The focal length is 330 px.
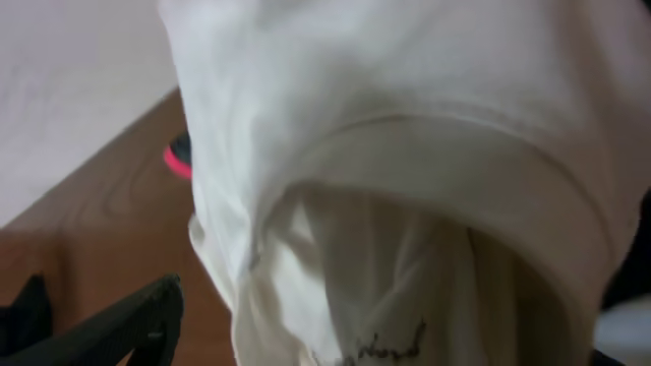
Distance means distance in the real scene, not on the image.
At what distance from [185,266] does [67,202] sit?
425mm

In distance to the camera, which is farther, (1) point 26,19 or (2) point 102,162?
(2) point 102,162

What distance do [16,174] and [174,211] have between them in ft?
1.431

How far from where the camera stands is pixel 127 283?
0.440 meters

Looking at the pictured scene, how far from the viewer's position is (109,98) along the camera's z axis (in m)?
0.420

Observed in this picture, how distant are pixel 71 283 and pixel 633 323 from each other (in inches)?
27.97

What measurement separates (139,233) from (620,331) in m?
0.472

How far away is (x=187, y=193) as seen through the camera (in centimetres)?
37.7

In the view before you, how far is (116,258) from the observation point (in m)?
0.468

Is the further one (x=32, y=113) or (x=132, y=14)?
(x=32, y=113)

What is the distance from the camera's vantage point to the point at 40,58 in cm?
33.8

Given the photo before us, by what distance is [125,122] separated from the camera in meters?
0.483

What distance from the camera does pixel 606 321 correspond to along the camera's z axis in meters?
0.119

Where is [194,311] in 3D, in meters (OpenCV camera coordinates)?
(-0.133, 0.136, 0.343)

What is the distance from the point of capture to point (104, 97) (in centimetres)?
41.6

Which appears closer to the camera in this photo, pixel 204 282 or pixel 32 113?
pixel 204 282

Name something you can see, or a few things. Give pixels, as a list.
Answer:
- white garment [407,153]

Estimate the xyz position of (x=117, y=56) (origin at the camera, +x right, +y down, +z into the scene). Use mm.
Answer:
(-220, -135, 352)
